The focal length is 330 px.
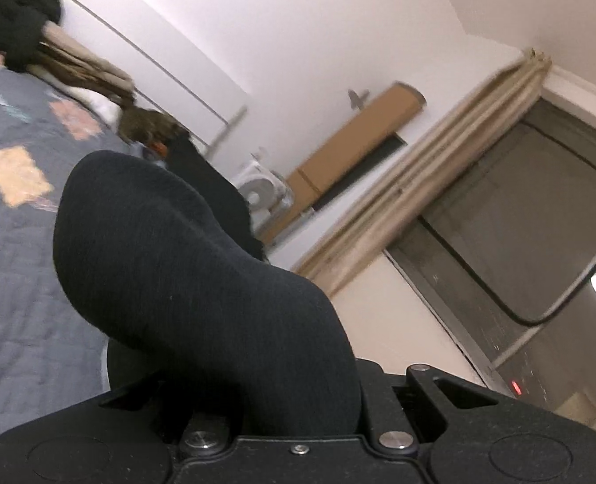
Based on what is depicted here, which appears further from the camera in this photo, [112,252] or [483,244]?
[483,244]

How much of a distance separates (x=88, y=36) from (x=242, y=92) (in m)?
0.902

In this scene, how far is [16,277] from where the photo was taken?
429 millimetres

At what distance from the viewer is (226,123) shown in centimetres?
173.0

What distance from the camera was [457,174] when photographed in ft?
4.756

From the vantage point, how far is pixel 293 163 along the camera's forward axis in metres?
2.082

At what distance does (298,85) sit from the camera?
70.38 inches

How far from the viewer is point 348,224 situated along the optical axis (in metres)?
1.594

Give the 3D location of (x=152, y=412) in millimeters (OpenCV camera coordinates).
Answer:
(-34, 39, 65)

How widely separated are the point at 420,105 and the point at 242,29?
1076 mm

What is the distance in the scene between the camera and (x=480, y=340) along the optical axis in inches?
45.20

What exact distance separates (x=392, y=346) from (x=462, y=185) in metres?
0.894

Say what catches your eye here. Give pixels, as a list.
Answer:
- black garment [202, 273]

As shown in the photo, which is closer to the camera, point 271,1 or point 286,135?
point 271,1

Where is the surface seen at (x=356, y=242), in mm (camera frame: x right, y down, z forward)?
(268, -1, 1511)

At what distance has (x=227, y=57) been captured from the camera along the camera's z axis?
1.530 metres

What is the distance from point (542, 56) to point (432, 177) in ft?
3.964

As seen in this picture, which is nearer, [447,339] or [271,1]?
[447,339]
